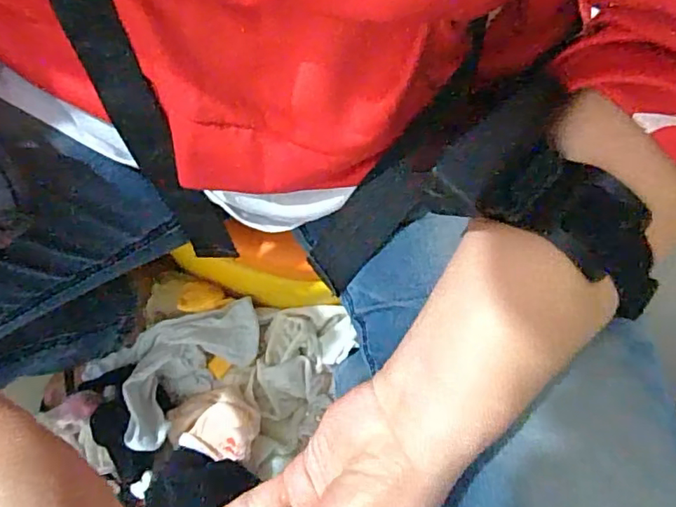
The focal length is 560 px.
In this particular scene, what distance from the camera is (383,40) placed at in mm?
251

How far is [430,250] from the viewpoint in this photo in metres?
0.297

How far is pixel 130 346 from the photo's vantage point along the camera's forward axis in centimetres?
54.4

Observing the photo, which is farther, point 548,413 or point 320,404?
point 320,404

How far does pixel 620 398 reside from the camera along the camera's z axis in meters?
0.243

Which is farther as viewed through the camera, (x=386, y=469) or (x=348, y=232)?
(x=348, y=232)

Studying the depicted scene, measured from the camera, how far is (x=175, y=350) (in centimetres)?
48.9

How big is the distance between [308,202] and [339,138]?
5.6cm

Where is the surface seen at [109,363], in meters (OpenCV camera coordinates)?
(-0.220, 0.106, 0.531)

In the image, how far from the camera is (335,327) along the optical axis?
51.3 centimetres

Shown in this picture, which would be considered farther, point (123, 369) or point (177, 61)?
point (123, 369)

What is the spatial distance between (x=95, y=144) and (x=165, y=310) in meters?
0.235

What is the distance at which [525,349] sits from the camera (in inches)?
8.84

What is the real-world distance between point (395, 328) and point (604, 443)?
0.365 ft

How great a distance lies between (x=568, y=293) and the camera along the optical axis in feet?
0.735

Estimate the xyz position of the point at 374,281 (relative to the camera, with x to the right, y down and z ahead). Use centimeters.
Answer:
(2.0, 1.6, 31.7)

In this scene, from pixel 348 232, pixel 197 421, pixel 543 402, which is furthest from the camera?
pixel 197 421

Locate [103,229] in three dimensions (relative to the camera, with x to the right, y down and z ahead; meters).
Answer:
(-0.148, -0.015, 0.348)

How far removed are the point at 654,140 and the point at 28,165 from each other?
0.308 metres

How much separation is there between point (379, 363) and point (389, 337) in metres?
0.020

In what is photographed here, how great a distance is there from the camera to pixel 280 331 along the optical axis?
1.704 ft

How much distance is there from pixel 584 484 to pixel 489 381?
57 millimetres

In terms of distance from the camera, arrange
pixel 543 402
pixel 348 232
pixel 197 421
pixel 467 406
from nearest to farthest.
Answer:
1. pixel 467 406
2. pixel 543 402
3. pixel 348 232
4. pixel 197 421
